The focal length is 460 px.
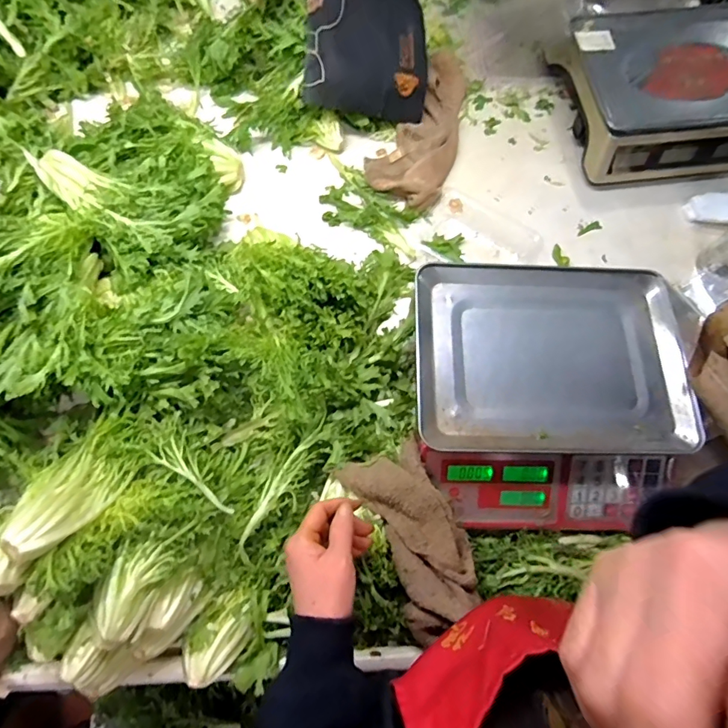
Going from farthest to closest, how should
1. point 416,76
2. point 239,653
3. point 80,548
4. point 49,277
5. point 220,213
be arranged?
point 416,76 > point 220,213 > point 49,277 > point 239,653 > point 80,548

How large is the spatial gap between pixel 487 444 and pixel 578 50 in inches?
25.54

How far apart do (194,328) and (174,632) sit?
0.338m

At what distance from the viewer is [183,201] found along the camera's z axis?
0.663m

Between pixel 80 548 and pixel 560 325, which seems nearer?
pixel 80 548

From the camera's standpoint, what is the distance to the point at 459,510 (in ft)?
1.832

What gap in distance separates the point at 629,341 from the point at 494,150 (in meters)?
0.420

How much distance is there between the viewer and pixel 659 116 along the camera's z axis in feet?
2.296

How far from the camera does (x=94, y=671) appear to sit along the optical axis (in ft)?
1.483

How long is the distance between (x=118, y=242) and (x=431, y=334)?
1.448 feet

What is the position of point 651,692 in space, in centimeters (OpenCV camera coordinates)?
(8.1, 9.3, 13.0)

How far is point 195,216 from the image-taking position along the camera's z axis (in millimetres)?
657

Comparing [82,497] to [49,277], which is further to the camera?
[49,277]

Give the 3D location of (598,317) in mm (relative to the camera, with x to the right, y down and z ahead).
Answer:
(293, -58, 574)

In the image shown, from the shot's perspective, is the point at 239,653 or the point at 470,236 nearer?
the point at 239,653

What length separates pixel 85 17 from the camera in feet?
2.485

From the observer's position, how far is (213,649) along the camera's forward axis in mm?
488

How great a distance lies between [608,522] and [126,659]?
0.568 metres

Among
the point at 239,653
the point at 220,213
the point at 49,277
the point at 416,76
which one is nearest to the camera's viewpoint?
the point at 239,653

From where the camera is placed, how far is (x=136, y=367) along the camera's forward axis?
1.825 feet

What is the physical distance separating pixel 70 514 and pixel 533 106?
93.6cm

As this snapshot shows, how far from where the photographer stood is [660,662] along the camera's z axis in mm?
135

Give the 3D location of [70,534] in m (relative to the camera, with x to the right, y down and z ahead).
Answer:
(-0.280, 0.163, 0.439)
